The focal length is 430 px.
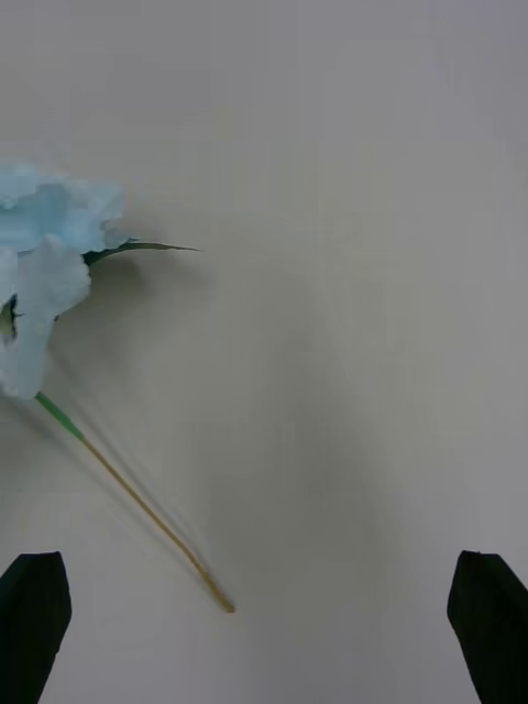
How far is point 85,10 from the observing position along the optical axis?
0.260m

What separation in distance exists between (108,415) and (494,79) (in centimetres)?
42.3

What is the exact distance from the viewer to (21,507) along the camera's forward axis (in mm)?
249

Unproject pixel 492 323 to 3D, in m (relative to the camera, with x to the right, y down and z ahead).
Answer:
(0.201, -0.025, 0.374)

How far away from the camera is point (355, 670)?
32.7 centimetres

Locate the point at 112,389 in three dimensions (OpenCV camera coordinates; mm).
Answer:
(-92, 23, 266)

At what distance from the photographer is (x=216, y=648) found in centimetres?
29.0

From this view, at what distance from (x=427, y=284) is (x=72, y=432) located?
28.4 centimetres

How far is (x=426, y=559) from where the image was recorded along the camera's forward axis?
1.148 feet

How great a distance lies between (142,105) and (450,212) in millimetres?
252

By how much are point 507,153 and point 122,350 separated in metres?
0.370

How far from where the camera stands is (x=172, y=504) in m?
0.279

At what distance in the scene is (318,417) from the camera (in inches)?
12.42

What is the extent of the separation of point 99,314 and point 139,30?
18.3cm

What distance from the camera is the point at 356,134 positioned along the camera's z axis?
1.071 ft

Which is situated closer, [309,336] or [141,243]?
[141,243]

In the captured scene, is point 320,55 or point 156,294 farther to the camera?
point 320,55

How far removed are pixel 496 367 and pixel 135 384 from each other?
0.994 feet

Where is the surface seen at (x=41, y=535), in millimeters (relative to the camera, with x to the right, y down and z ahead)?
(-130, 108, 253)

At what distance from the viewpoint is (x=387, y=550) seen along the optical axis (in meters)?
0.337
